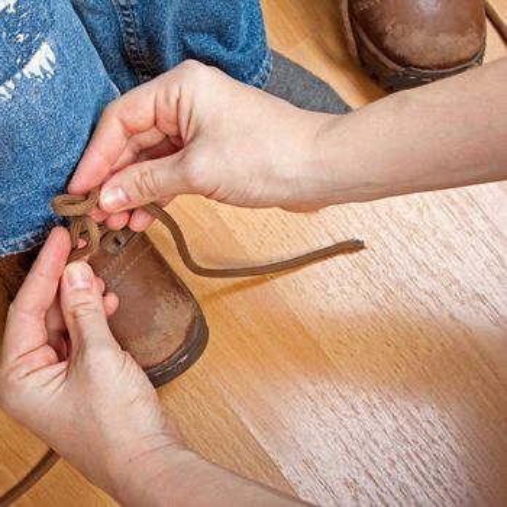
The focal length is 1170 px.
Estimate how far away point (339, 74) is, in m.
0.87
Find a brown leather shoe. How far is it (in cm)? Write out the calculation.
Position in the image: (141, 303)
Opposite edges: (31, 251), (204, 346)
Span in pixels = √((204 - 31)² + (346 - 251)²) = 197 px
Physical span ≈ 13.0 cm
Distance = focal length · physical span / span in pixels = 1170 · 13.0 / 197 = 77.2 cm
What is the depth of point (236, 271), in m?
0.80
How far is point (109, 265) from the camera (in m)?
0.74
